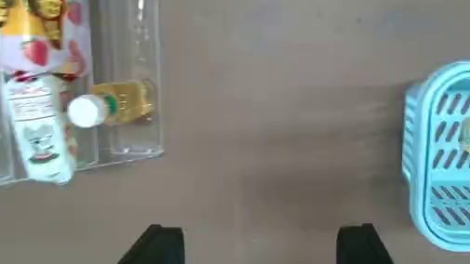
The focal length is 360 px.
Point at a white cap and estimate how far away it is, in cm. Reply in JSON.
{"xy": [87, 110], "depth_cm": 44.5}
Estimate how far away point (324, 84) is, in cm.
59.4
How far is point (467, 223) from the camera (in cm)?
47.7
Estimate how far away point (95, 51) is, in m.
0.592
